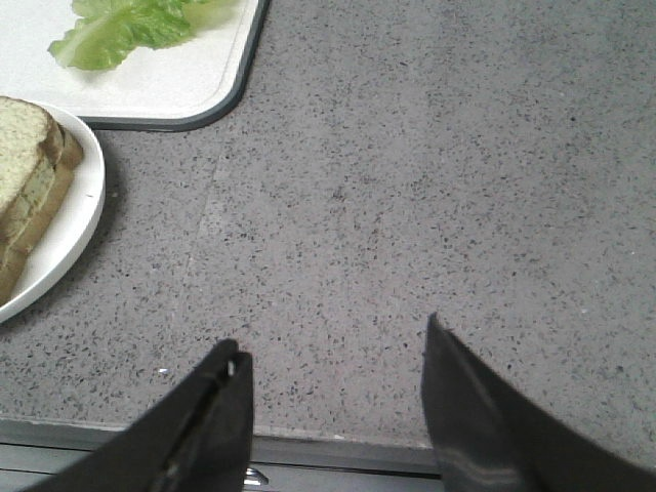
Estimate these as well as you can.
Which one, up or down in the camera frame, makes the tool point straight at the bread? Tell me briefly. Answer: In the picture, up.
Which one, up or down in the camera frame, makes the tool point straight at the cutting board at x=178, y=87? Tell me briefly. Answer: In the picture, up.
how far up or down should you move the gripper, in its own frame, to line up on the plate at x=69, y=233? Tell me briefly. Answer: Shift 3.7 centimeters down.
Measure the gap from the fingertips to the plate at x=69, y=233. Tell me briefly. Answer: Roughly 25.2 centimeters.
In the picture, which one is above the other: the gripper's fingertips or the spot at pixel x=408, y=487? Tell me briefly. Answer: In the picture, the gripper's fingertips are above the spot at pixel x=408, y=487.
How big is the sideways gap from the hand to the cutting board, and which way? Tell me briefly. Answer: About 11.3 centimeters left.
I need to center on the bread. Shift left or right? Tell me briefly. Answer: Left, as far as I can tell.
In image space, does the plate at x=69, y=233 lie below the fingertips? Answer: No.
